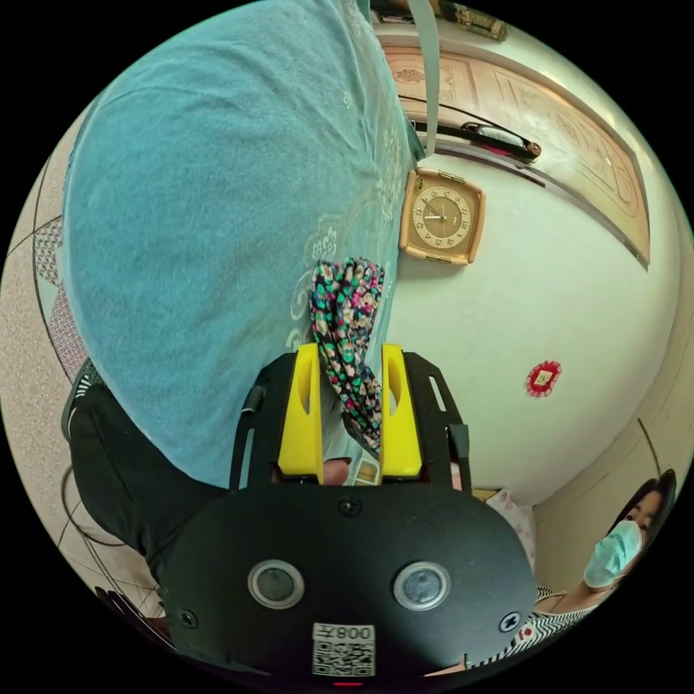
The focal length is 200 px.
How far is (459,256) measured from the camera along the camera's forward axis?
2.972 ft

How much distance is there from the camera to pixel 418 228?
857 millimetres

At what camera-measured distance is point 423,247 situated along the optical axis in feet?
2.949

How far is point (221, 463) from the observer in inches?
5.75

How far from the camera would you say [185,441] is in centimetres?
10.9
